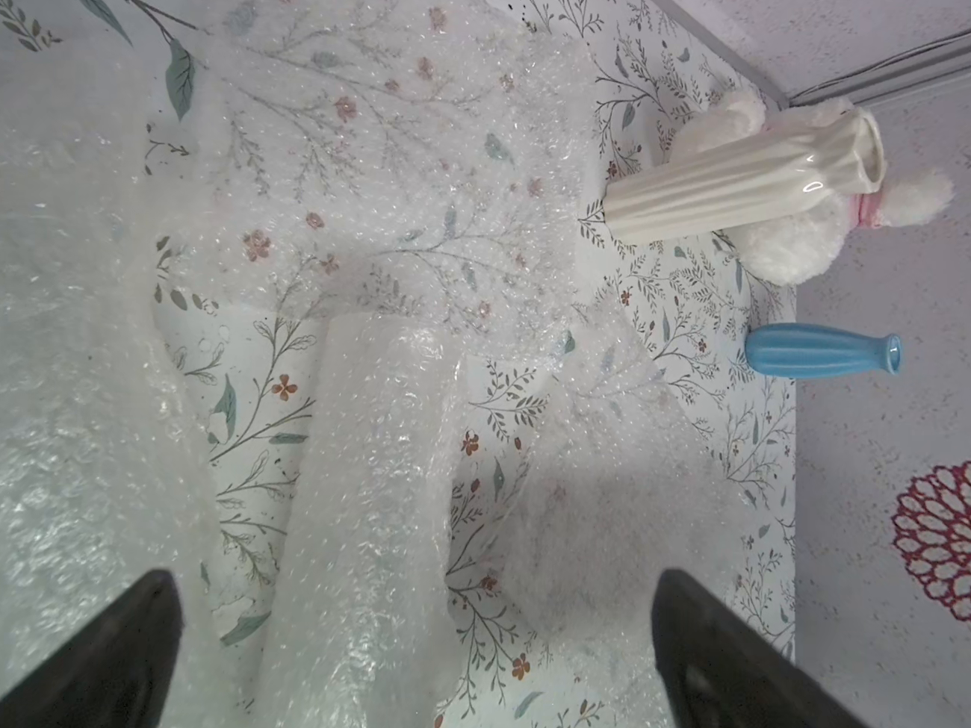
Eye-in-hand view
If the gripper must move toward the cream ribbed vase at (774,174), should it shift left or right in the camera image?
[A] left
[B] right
[B] right
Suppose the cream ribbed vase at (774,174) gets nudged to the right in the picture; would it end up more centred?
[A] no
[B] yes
[A] no
